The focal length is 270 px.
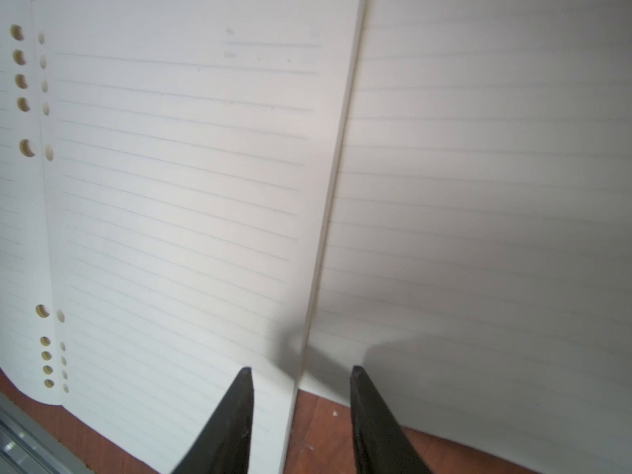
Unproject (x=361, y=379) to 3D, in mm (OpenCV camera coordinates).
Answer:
(14, 43, 86)

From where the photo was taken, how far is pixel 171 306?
0.119 metres

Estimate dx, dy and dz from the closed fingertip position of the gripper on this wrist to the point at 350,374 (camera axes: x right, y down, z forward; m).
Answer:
(0.014, -0.003, 0.004)

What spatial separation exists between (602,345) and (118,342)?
0.191m

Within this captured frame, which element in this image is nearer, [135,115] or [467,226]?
[467,226]

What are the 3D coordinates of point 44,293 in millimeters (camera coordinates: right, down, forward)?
(-154, 30, 146)

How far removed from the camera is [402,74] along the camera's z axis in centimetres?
7.6

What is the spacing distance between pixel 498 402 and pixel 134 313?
15.2 centimetres

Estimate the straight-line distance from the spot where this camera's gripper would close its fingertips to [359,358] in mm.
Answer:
20

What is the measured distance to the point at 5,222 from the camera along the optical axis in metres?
0.144

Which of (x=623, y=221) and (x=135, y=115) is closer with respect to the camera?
(x=623, y=221)

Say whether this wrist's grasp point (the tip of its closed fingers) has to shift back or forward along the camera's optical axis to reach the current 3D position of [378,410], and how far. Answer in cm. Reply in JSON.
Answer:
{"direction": "back", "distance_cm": 2.2}

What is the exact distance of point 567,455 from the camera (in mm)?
83

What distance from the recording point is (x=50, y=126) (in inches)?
4.77

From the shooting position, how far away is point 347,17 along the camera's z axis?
0.254 ft

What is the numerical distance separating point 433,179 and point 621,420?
8.3 cm

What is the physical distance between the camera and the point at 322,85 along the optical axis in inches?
3.24

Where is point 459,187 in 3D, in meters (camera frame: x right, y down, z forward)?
(0.041, -0.013, 0.078)

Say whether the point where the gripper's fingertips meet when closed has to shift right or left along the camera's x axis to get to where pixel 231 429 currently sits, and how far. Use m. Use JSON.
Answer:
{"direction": "left", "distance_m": 0.020}

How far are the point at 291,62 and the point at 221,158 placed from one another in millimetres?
39

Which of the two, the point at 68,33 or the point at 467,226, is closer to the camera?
the point at 467,226

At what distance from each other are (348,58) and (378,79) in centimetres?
1.1

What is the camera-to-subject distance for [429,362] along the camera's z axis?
0.295ft

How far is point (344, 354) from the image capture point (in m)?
0.099
